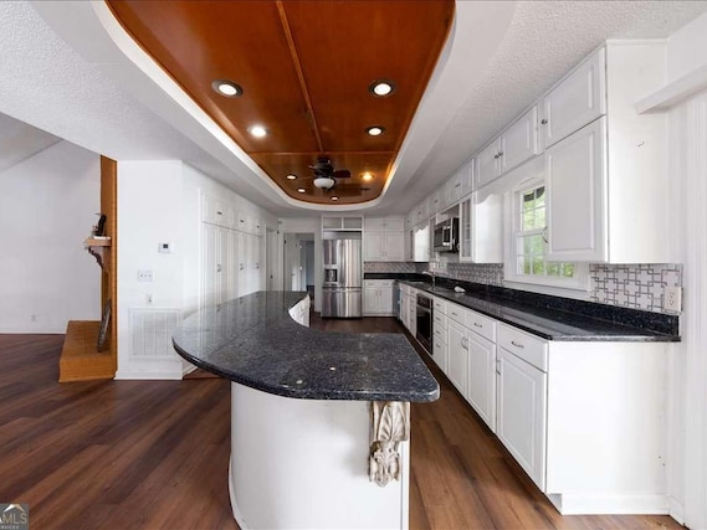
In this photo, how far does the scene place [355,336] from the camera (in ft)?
4.65

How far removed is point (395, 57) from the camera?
1.67 m

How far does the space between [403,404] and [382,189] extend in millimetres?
4342

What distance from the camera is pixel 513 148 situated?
2301 millimetres

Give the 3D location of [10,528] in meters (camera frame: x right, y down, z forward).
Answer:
(-1.70, 1.31, 1.44)

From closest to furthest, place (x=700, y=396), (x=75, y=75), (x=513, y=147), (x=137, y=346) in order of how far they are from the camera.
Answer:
(x=700, y=396) → (x=75, y=75) → (x=513, y=147) → (x=137, y=346)

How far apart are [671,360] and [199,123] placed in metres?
3.16

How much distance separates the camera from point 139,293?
3.27 metres

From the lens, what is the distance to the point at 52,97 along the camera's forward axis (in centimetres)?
196

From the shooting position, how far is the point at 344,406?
1068mm

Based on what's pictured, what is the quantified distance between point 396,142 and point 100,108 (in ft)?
8.02

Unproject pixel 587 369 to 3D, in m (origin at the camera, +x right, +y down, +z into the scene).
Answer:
(1.16, 0.52, 1.52)

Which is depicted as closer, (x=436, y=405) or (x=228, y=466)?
(x=228, y=466)

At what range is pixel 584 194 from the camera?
165 cm

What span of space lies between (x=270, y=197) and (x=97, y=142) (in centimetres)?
232

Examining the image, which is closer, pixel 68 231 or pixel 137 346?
pixel 137 346

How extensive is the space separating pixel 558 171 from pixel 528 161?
0.37 meters

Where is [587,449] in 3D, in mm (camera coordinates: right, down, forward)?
(1167, 929, 1526)

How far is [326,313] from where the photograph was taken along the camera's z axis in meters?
6.54

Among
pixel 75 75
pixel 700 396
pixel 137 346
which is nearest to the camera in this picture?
pixel 700 396

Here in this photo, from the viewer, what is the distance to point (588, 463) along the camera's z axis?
1530mm

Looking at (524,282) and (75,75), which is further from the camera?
(524,282)

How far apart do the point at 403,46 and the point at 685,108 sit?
4.52 feet
